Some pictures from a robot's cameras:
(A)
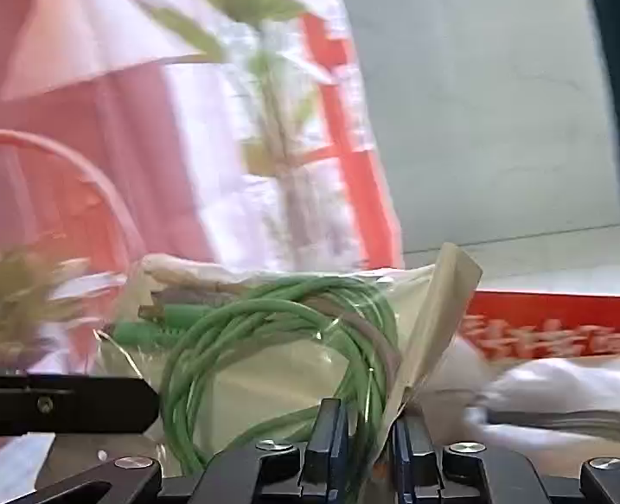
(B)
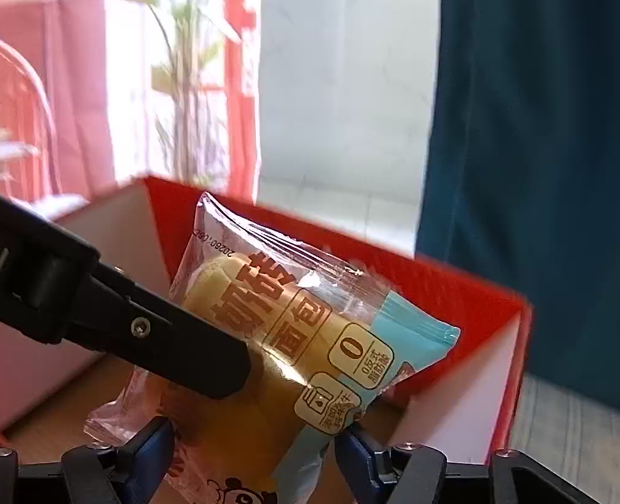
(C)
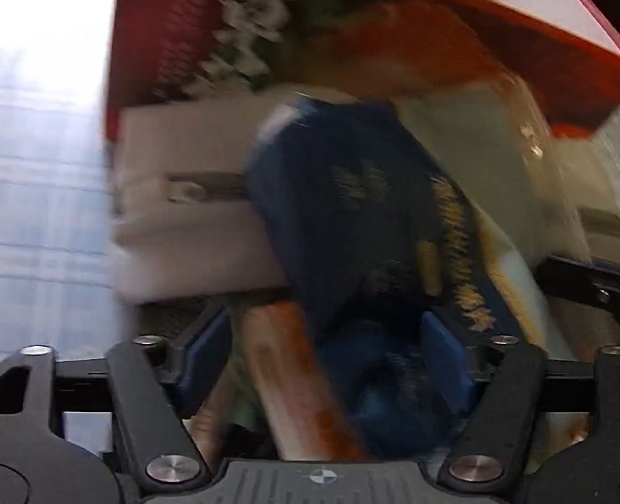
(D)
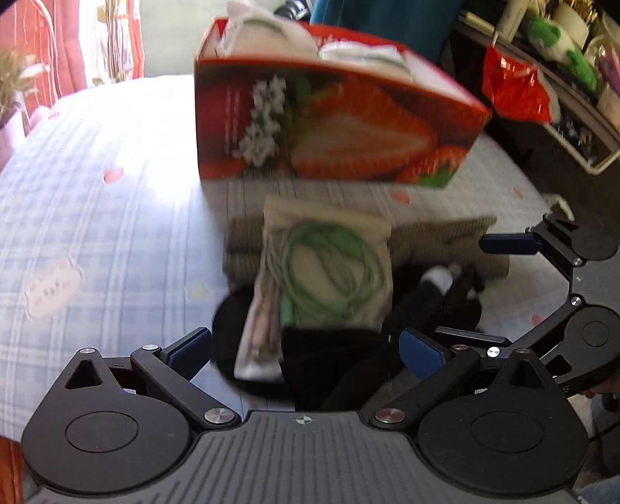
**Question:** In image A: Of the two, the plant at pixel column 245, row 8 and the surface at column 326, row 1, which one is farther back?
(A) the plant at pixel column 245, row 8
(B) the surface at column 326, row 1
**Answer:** B

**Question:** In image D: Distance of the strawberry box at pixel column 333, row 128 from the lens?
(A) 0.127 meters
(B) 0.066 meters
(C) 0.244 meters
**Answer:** C

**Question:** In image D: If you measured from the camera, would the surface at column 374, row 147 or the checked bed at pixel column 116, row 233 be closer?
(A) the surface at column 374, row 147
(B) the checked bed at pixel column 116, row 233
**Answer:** B

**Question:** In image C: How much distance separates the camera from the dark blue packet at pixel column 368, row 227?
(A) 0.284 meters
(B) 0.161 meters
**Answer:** B

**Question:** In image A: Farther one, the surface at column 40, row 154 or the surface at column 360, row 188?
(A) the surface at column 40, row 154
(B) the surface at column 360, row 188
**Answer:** B

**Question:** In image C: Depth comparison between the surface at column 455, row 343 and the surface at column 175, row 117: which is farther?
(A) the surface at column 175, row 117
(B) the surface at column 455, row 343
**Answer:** A

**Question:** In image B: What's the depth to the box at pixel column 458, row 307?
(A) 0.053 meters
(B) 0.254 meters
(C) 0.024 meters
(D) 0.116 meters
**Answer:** B

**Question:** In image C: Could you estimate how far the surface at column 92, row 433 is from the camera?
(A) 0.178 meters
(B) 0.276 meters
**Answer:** A

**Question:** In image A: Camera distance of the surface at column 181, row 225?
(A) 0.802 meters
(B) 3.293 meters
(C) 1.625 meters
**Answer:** A

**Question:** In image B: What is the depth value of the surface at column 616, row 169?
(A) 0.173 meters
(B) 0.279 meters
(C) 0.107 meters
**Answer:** B

